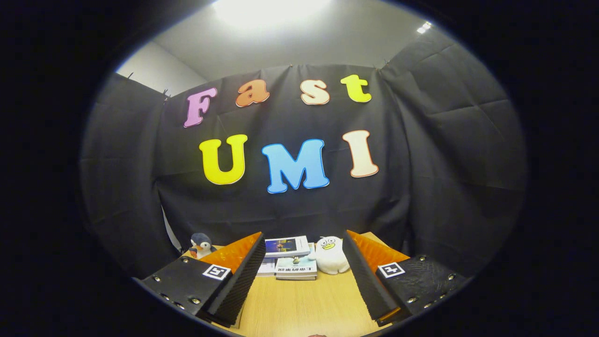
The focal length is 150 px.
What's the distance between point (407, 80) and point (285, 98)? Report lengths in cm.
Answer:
85.7
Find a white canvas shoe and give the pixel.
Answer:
Not in the image
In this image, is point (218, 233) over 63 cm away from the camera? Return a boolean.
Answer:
True
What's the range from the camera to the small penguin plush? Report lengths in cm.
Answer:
50.2
